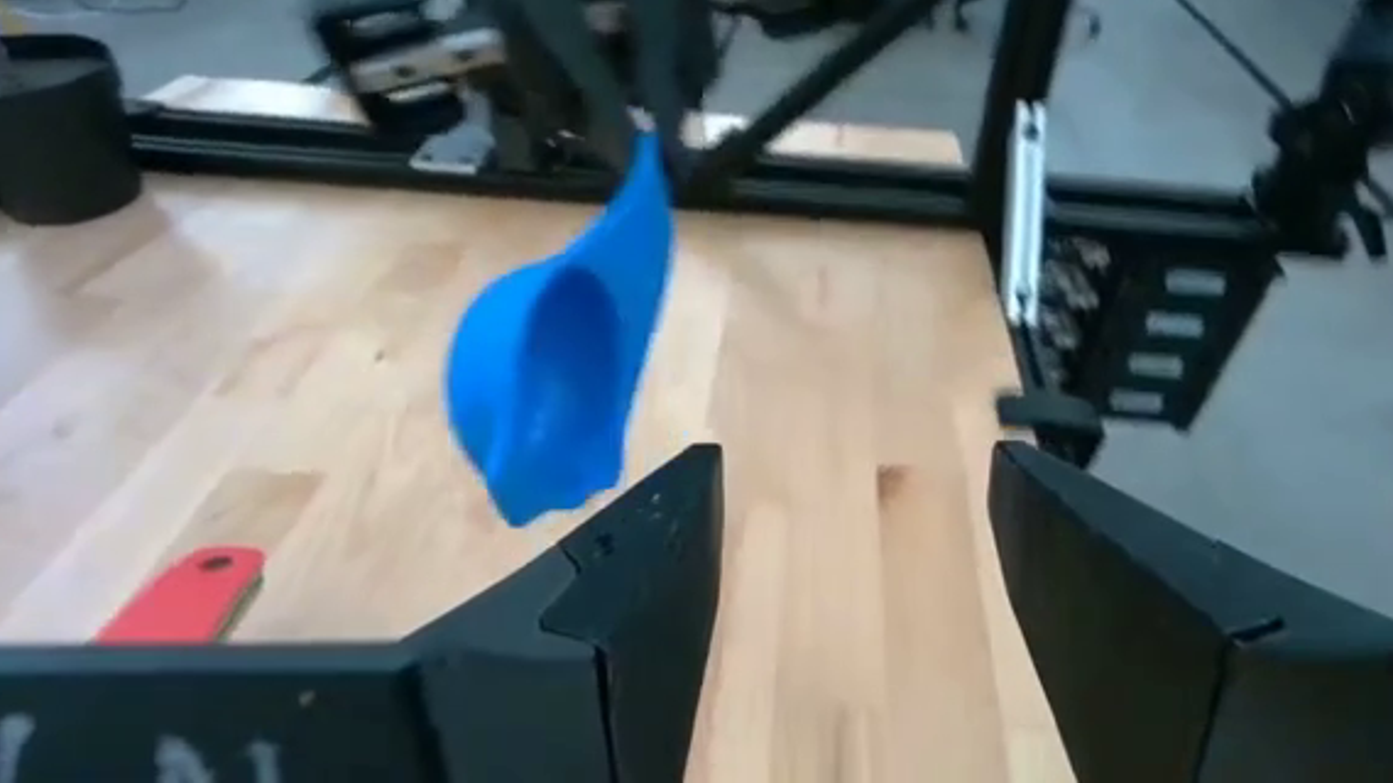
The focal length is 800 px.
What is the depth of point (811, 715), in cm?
31.7
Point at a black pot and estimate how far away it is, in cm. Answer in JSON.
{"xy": [64, 150], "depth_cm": 52.6}
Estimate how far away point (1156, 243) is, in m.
0.61
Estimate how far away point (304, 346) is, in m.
0.47
